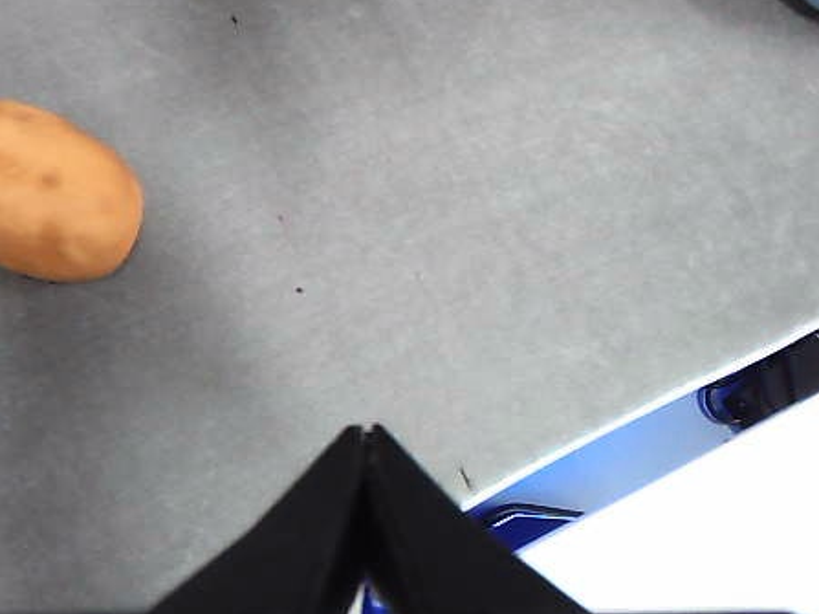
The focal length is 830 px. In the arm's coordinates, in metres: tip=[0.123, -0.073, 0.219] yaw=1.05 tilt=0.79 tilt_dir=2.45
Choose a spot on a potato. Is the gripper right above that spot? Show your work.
Potato: pixel (22, 191)
Spot straight below the gripper: (274, 593)
Gap right in the image ≈ -0.102 m
Gap up in the image ≈ 0.135 m
Image right, in the arm's axes = (cos(yaw), sin(yaw)) = (cos(1.05), sin(1.05)) = (0.498, 0.867)
Image up, in the arm's axes = (-sin(yaw), cos(yaw)) = (-0.867, 0.498)
Move = gap right × image right + gap up × image up = -0.102 × (0.498, 0.867) + 0.135 × (-0.867, 0.498) = (-0.168, -0.021) m
Target = tip + move = (0.123, -0.073) + (-0.168, -0.021) = (-0.045, -0.094) m
Length of the move = √((-0.168)² + (-0.021)²) = 0.169 m
Lined up (within 0.02 m)? 0.169 ≥ 0.02, so no
